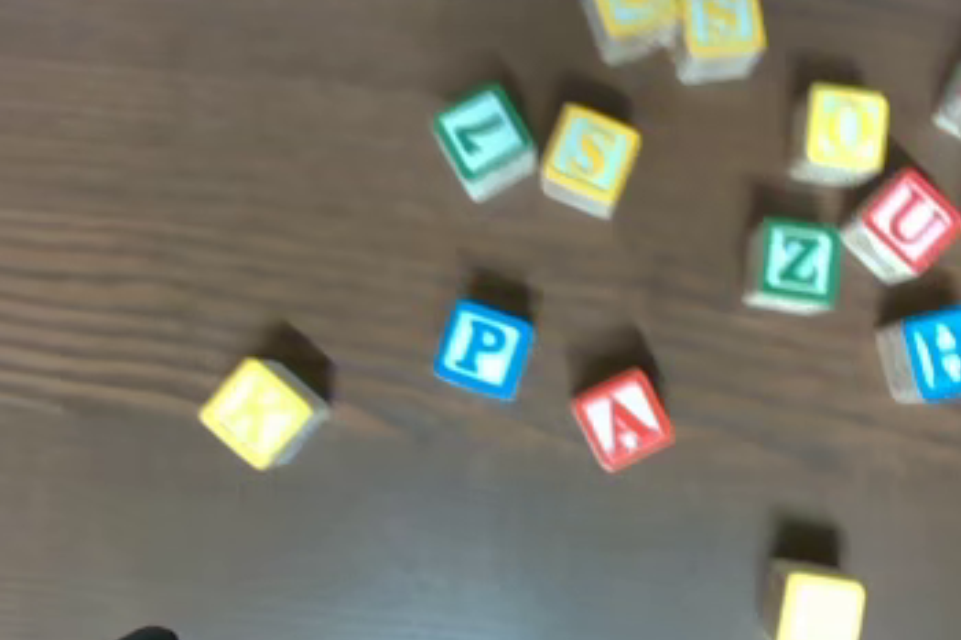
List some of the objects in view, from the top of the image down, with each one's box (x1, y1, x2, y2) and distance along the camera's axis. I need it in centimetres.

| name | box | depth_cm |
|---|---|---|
| yellow letter block | [791, 82, 890, 187] | 34.4 |
| yellow letter block | [541, 104, 640, 220] | 33.9 |
| green letter block | [747, 220, 840, 316] | 34.1 |
| blue letter block | [434, 299, 533, 401] | 33.4 |
| yellow letter block | [200, 357, 329, 470] | 32.9 |
| red letter block | [574, 368, 673, 472] | 33.5 |

